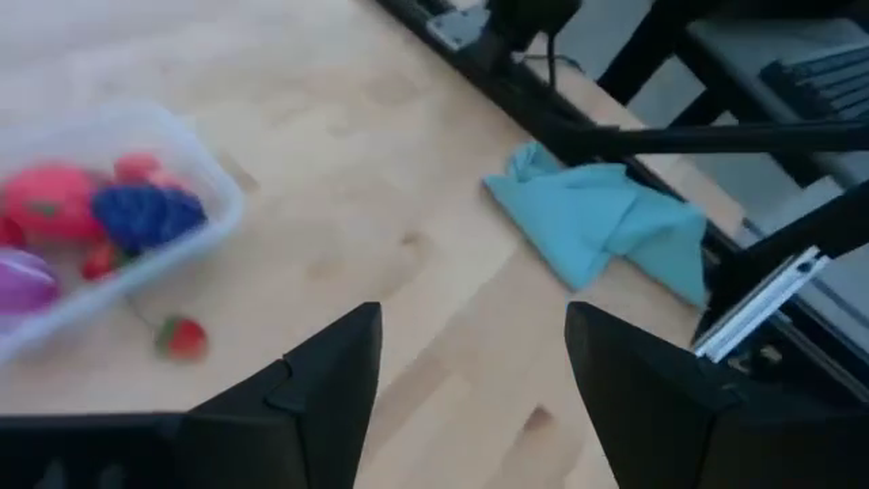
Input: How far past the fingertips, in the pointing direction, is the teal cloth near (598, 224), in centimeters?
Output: 29.3 cm
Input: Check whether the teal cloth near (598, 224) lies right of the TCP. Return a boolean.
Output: True
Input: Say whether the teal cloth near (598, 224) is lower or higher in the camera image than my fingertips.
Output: Higher
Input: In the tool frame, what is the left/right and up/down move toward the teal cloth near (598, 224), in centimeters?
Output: Right by 13.7 cm, then down by 6.2 cm
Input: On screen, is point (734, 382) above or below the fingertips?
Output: Below
